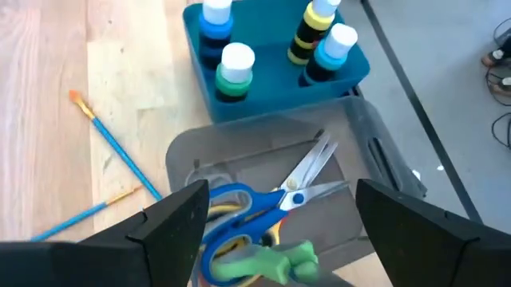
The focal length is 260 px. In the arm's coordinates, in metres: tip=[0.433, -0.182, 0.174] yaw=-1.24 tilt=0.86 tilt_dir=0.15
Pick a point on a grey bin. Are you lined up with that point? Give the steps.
Grey bin: at (239, 147)
Going straight down, the gripper lands at: (242, 230)
Offset right in the image: about 0.001 m
Offset up in the image: about 0.098 m
Image right, in the arm's axes = (cos(yaw), sin(yaw)) = (cos(-1.24), sin(-1.24)) = (0.325, -0.946)
Image up, in the arm's axes = (-sin(yaw), cos(yaw)) = (0.946, 0.325)
Move = offset right * image right + offset up * image up = 0.001 * (0.325, -0.946) + 0.098 * (0.946, 0.325) = (0.093, 0.031) m
Goal = tip + move = (0.433, -0.182) + (0.093, 0.031) = (0.526, -0.151) m
Length of the move = sqrt(0.093^2 + 0.031^2) = 0.098 m
Lined up (within 0.02 m)? 0.098 >= 0.02, so no
